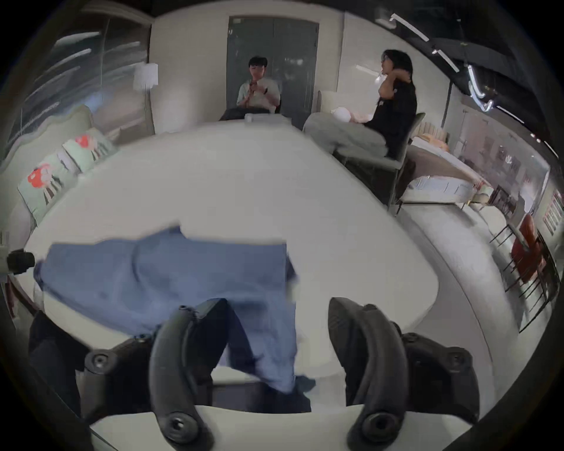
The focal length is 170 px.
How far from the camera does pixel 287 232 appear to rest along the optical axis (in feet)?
0.842

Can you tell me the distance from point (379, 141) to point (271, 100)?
49.18 inches

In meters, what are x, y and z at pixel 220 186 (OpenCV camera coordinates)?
(-0.134, -0.087, 0.343)

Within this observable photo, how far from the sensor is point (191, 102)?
1.953 meters

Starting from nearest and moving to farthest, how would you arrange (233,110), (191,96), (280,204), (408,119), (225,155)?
(280,204) < (225,155) < (408,119) < (233,110) < (191,96)

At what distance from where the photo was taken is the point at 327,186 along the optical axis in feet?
1.230

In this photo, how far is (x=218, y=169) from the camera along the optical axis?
40.6 centimetres

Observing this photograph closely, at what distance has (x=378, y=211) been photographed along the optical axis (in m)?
0.317

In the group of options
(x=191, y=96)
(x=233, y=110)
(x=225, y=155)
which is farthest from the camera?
(x=191, y=96)

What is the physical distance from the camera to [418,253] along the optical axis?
23.4 cm

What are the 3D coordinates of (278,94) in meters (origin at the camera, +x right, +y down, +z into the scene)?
(-0.043, -1.429, 1.439)

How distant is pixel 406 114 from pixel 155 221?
1.265 metres

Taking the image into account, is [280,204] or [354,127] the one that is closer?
[280,204]

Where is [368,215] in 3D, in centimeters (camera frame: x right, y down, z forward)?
(17.1, -2.1, 30.3)

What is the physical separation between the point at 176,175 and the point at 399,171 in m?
1.271

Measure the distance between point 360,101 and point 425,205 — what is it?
2.172 metres

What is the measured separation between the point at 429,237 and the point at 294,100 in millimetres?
2792

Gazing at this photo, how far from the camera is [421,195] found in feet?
3.755

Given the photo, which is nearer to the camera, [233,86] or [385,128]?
[385,128]

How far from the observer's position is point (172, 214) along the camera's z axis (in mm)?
268

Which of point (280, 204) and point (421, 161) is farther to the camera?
point (421, 161)

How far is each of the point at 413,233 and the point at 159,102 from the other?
151.72 inches

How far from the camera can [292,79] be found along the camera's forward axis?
2.050 m
